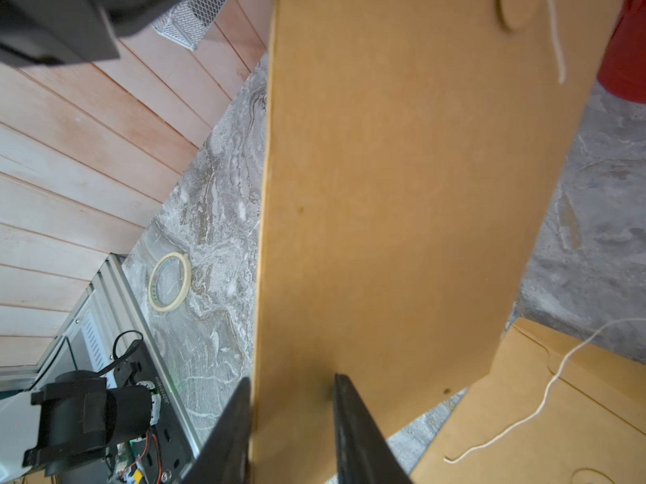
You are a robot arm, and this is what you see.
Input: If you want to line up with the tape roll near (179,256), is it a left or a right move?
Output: Left
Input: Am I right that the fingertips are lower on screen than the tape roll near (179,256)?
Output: Yes
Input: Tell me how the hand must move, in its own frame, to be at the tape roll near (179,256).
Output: 197 mm left, 136 mm down, 325 mm forward
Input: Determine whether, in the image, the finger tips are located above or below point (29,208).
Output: Below
